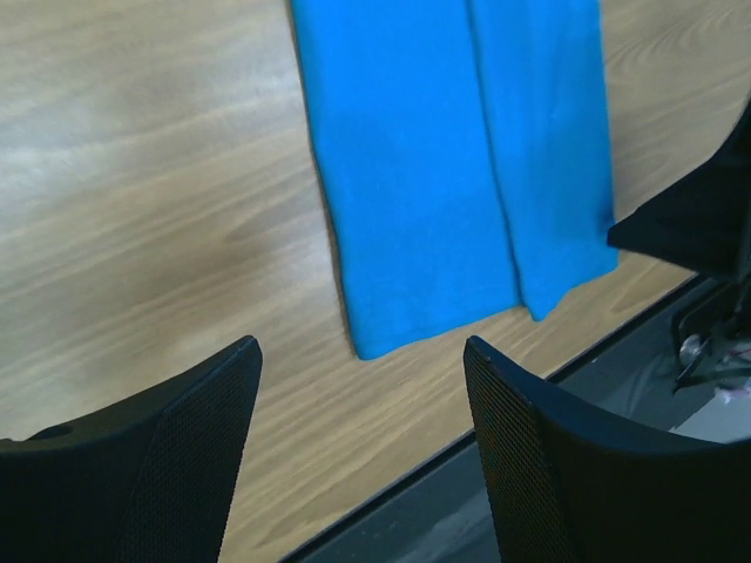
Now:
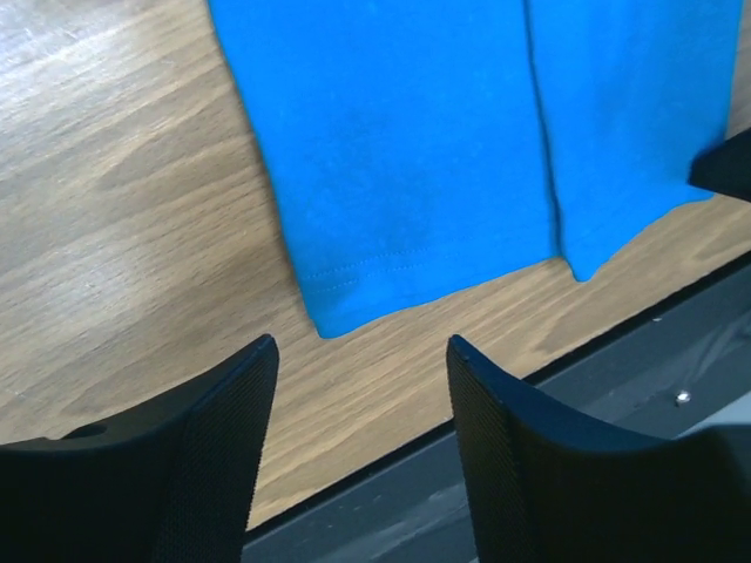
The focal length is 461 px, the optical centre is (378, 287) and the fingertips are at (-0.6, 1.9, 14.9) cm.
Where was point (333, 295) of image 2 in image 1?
[372, 324]
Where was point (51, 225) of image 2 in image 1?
[189, 265]
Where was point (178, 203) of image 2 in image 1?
[275, 253]
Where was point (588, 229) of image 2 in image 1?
[538, 283]
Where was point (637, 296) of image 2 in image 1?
[578, 339]
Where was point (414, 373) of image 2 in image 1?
[424, 398]
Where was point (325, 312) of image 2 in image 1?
[366, 338]
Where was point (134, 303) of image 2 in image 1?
[234, 327]
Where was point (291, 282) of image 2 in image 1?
[341, 316]
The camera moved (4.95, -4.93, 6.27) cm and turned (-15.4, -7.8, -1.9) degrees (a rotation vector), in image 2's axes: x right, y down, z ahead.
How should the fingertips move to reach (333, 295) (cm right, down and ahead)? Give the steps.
In image 1: (372, 324)
Lens distortion: small
With the camera's turn undone = (372, 324) rotated by (15.4, 7.8, 1.9) degrees = (437, 199)
Disparity in x = 437 - 333 = 104 px
Pixels from centre = 437 - 378 = 59 px
Depth = (focal length * move right - pixels from centre * move ahead) / disparity = (461 * 4.95 - 59 * 6.27) / 104 = (2281.95 - 369.93) / 104 = 1912.02 / 104 = 18.4 cm
Right of the camera = (x - centre x) * depth / focal length = (333 - 378) * 18.4 / 461 = -1.8 cm
Down from the camera = (y - centre y) * depth / focal length = (295 - 287) * 18.4 / 461 = 0.3 cm
Offset = (right, down, depth) - fingertips = (-1.8, 0.3, 18.4) - (-0.6, 1.9, 14.9) = (-1.2, -1.6, 3.5) cm
Between the fingers? no
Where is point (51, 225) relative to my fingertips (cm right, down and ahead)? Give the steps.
In image 1: (189, 265)
Lens distortion: small
With the camera's turn undone = (189, 265) rotated by (15.4, 7.8, 1.9) degrees = (254, 135)
Disparity in x = 254 - 51 = 203 px
Pixels from centre = 254 - 378 = -124 px
Depth = (focal length * move right - pixels from centre * move ahead) / disparity = (461 * 4.95 - (-124) * 6.27) / 203 = (2281.95 - (-777.48)) / 203 = 3059.43 / 203 = 15.1 cm
Right of the camera ≈ -10.9 cm
Down from the camera ≈ -2.0 cm
Offset = (right, down, depth) - fingertips = (-10.9, -2.0, 15.1) - (-0.6, 1.9, 14.9) = (-10.3, -3.9, 0.2) cm
Between the fingers? no
